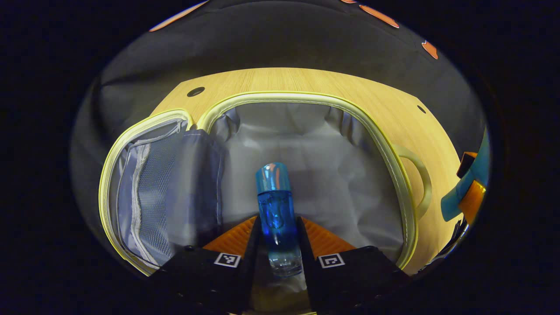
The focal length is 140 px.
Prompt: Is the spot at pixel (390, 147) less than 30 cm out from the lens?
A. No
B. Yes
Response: B. Yes

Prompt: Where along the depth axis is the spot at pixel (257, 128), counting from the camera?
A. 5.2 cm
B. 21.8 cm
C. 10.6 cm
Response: B. 21.8 cm

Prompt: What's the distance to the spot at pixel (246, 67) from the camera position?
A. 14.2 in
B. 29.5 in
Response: A. 14.2 in

